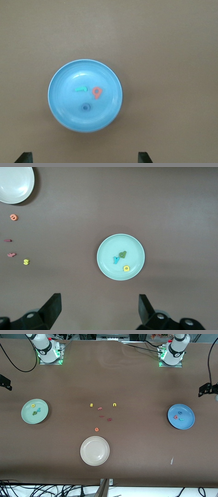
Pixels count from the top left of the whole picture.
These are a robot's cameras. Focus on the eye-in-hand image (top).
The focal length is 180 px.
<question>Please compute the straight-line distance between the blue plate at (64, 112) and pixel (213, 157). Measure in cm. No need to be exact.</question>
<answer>47 cm</answer>
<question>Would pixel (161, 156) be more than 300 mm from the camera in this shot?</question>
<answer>yes</answer>
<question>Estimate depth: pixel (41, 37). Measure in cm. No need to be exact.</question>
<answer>47 cm</answer>
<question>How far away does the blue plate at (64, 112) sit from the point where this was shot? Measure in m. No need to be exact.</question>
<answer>0.48 m</answer>
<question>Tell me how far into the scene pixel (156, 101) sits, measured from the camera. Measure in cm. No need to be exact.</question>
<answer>52 cm</answer>
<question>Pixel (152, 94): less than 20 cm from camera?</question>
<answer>no</answer>
